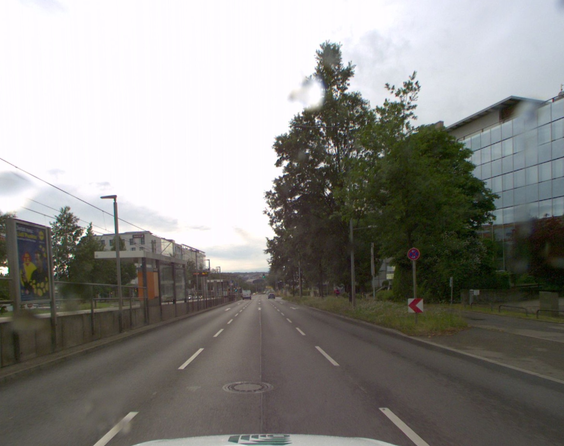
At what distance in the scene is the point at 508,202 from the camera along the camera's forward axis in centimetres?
4391

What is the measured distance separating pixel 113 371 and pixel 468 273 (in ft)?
82.8

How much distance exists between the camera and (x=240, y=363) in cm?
794

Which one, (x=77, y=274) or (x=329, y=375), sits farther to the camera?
(x=77, y=274)

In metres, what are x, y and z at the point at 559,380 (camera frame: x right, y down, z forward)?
(4.52, 2.56, 6.20)

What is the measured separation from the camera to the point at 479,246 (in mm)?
27670

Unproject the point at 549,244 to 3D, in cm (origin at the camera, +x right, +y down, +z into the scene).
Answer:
(2196, 207, 3330)

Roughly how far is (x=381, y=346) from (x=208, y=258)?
31614 millimetres

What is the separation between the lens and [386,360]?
8.17 meters

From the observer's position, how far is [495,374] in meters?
6.72

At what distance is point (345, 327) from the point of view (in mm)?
15709

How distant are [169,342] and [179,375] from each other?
210 inches

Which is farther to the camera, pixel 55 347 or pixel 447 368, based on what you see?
pixel 55 347

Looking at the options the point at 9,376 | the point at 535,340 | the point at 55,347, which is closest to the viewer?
the point at 9,376

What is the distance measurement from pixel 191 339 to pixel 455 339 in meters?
8.43

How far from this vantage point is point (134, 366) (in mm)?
7685

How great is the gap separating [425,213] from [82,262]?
1907 inches

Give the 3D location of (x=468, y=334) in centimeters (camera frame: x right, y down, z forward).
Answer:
(604, 363, 1241)

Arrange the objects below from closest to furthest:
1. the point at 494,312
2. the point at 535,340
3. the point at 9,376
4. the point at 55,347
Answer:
the point at 9,376 < the point at 55,347 < the point at 535,340 < the point at 494,312

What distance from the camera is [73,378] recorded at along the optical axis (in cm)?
650

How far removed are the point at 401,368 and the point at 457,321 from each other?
8.30 m

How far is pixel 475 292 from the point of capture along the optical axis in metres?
25.8

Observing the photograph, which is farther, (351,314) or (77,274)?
(77,274)
